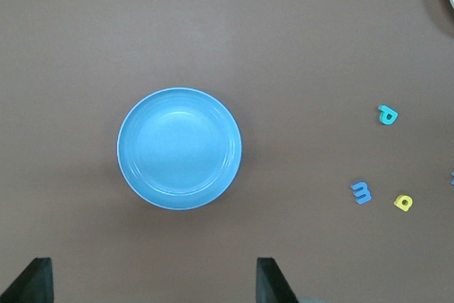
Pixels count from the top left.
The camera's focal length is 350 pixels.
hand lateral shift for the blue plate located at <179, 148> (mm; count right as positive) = 13
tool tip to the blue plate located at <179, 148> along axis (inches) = 16
